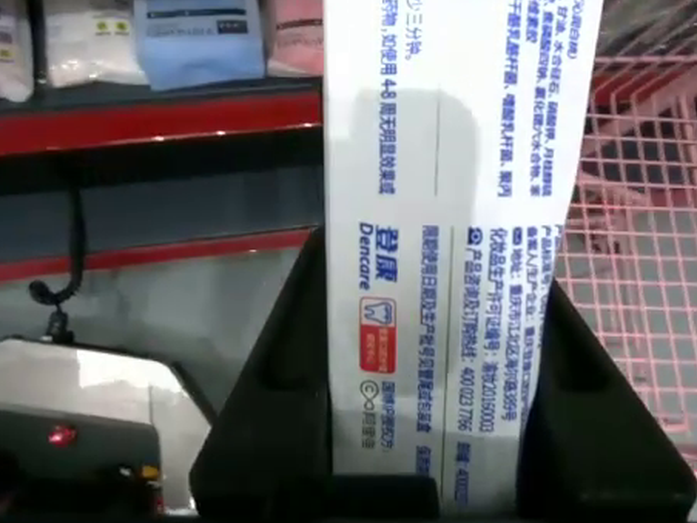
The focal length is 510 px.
Input: For this image, determine the depth of the point at (205, 313).
Output: 99.5 centimetres
Input: From this vantage point, how far off is the point at (258, 210)?
Output: 94.0 centimetres
Input: Find the distance between the point at (67, 229) and the camera.
Output: 92.3 centimetres
Input: The point at (108, 131) vs the point at (286, 259): is the first one farther from the camera? True or false?
Output: False
